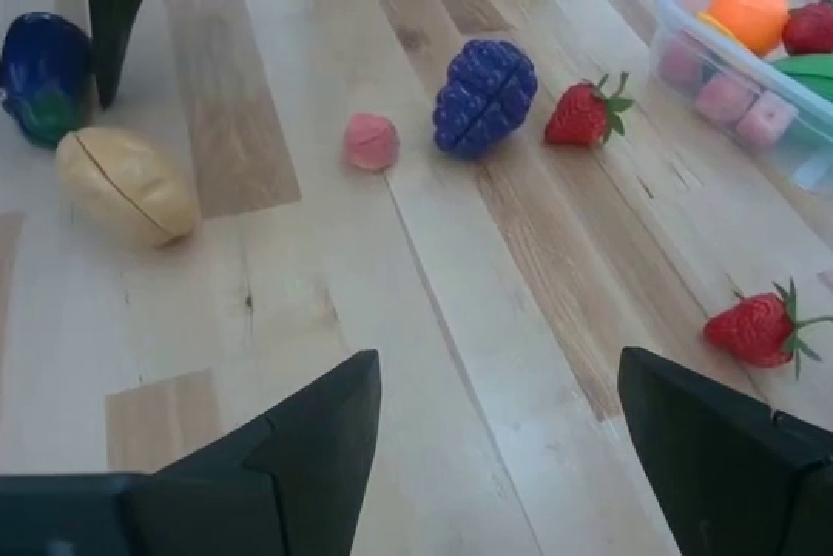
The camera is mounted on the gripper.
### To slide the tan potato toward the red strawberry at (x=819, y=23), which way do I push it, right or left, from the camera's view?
right

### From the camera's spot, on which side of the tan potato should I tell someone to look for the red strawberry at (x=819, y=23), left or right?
right

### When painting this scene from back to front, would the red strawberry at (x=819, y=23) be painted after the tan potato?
no

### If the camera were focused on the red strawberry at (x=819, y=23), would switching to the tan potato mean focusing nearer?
yes

